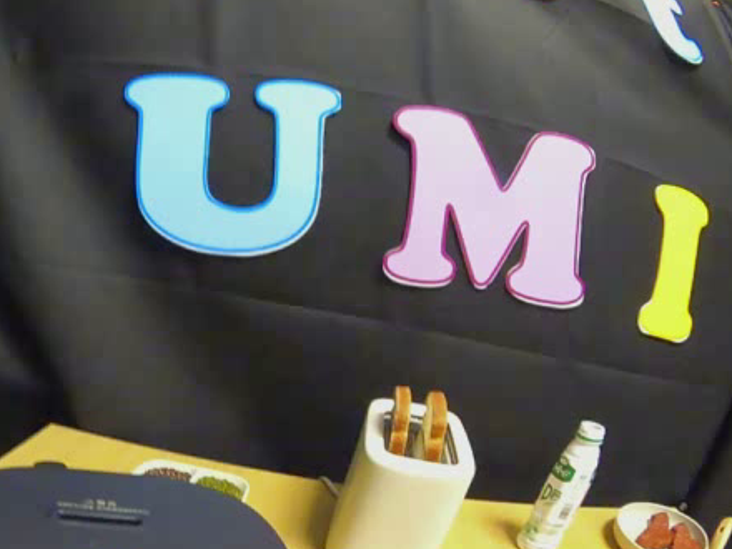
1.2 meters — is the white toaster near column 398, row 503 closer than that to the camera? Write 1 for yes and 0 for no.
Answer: 1
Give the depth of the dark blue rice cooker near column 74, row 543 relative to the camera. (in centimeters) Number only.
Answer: 19.0
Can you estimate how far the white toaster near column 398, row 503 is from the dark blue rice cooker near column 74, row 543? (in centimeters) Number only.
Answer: 37.5
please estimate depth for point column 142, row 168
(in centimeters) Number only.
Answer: 73.6
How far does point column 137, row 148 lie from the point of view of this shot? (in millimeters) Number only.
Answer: 736
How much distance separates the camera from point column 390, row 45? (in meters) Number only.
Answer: 0.822
